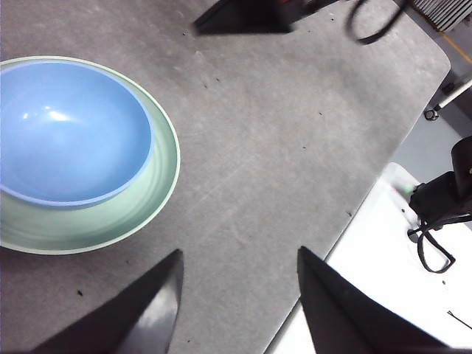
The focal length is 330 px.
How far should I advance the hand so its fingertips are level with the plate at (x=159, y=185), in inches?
7
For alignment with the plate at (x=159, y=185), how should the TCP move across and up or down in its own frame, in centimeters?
left 8 and down 5
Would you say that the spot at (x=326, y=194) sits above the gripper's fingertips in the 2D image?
yes
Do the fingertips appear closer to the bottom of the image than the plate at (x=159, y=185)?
yes
